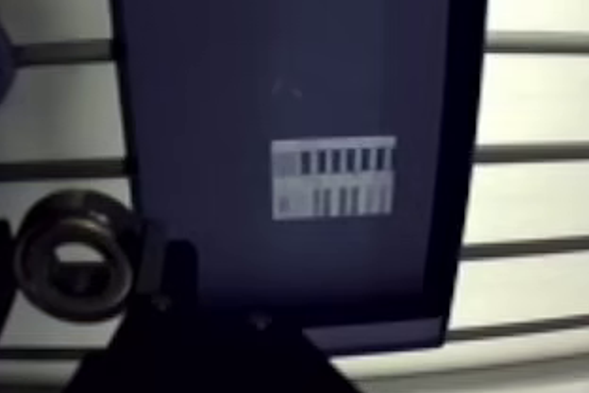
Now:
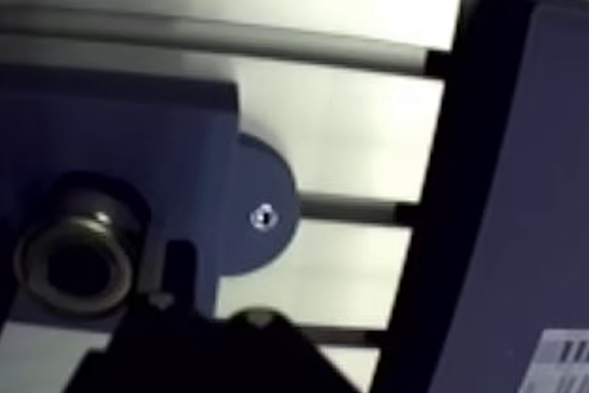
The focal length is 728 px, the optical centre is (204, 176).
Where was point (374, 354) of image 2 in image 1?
[125, 181]
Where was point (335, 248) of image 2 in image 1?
[58, 87]
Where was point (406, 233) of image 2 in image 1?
[112, 66]
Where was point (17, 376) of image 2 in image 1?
out of view
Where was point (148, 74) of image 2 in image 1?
out of view
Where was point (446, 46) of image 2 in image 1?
out of view
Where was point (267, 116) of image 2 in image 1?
out of view
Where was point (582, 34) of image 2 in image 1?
out of view
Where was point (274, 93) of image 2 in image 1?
out of view
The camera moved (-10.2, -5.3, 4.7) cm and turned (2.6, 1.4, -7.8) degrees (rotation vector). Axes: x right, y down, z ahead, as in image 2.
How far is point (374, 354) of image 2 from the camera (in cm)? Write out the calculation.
Same point in image 1: (125, 181)
Lens distortion: too large to triangulate
Depth ≈ 24.8 cm
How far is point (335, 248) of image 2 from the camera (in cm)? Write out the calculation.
Same point in image 1: (58, 87)
Lens distortion: small
Corrected for the turn = (58, 87) rotated by (-2.6, -1.4, 7.8) degrees = (51, 100)
Parallax in x = 51 − 335 = -284 px
Pixels from centre = 51 − 204 = -153 px
Depth = (focal length × move right − pixels from centre × move ahead) ÷ parallax = (728 × (-10.2) − (-153) × 4.7) ÷ (-284) = (-7425.6 − (-719.1)) ÷ (-284) = -6706.5 ÷ (-284) = 23.6 cm
